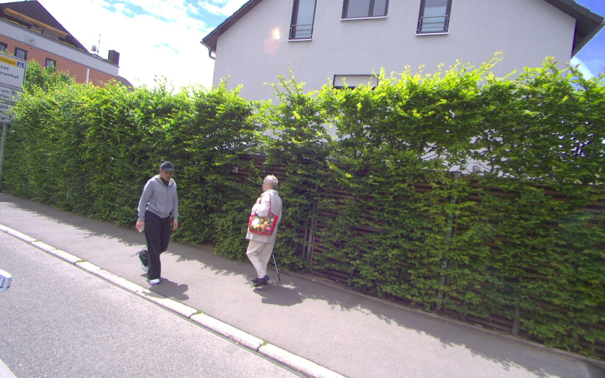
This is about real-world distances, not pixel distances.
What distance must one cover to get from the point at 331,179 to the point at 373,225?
96 centimetres

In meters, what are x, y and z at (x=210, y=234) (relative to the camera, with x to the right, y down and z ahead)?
(-1.88, 0.72, 6.27)

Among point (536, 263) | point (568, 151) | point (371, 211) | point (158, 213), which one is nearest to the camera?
point (568, 151)

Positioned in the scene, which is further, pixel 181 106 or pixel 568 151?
pixel 181 106

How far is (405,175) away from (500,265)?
1.54m

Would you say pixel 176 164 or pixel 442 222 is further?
pixel 176 164

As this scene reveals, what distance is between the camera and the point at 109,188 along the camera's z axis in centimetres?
763

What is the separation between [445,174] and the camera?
3980mm

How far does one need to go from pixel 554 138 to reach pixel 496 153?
28.7 inches

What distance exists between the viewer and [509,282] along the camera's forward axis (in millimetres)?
3846

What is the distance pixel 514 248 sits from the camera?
379 cm

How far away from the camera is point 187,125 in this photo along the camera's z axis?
6.15m

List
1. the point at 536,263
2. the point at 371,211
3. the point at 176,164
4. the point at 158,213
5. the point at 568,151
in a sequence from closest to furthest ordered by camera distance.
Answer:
the point at 568,151
the point at 536,263
the point at 158,213
the point at 371,211
the point at 176,164

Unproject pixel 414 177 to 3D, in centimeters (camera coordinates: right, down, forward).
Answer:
(147, -26, 416)

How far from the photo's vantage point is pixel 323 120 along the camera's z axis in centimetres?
507

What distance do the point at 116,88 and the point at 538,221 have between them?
351 inches

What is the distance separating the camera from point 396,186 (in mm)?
4263

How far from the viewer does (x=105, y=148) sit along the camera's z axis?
24.2 ft

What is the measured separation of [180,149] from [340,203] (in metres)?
3.49

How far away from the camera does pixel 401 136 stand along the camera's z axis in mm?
4211

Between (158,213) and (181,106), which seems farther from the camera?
(181,106)

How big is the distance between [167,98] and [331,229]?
530 centimetres

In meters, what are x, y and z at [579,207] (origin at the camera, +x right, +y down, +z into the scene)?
(3.05, 0.10, 3.45)
